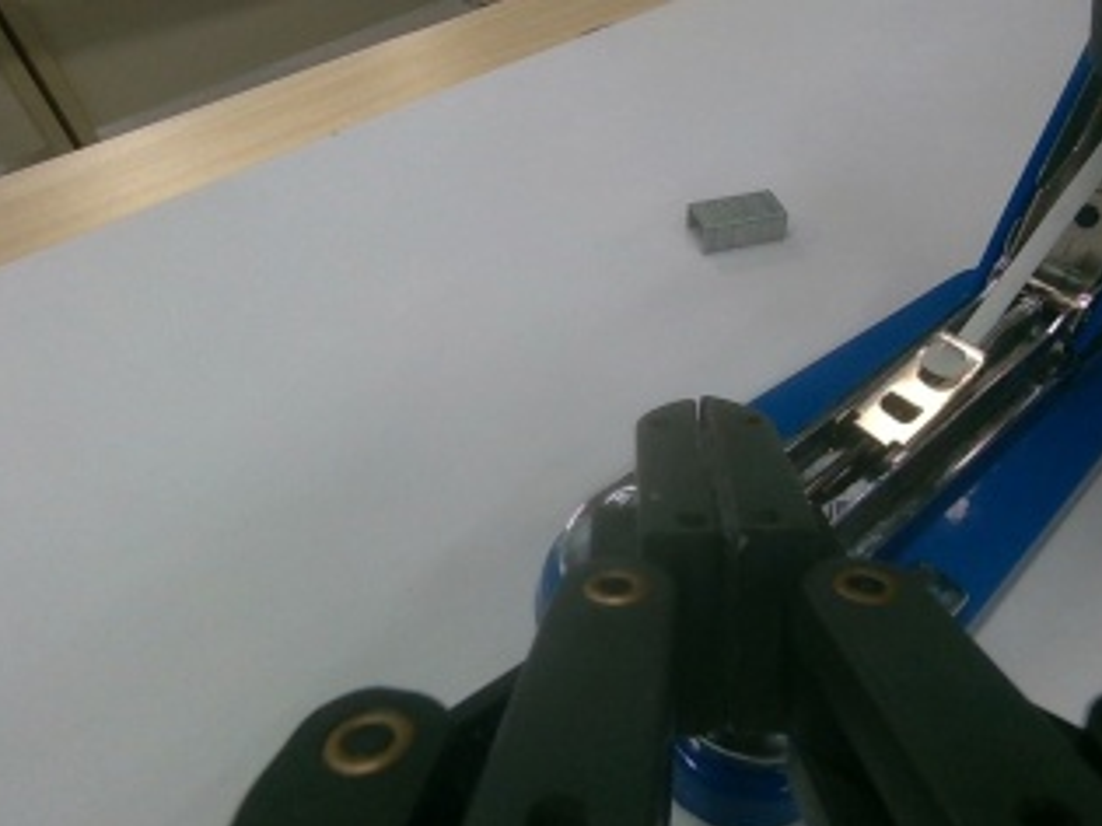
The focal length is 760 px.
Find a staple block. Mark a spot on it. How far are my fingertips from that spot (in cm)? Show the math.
Where the fingertips would meet: at (687, 470), depth ≈ 11.4 cm
Staple block: at (739, 218), depth ≈ 19.9 cm
Forward = object depth - fingertip depth = 19.9 - 11.4 = 8.5 cm
Right of the fingertips ≈ 2.1 cm
Down from the fingertips ≈ -6.0 cm
Straight-line distance = √(forward² + right² + down²) = √(8.5² + 2.1² + (-6.0)²) = 10.6 cm
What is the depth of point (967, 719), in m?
0.052
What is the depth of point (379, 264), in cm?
19.9
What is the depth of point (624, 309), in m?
0.186
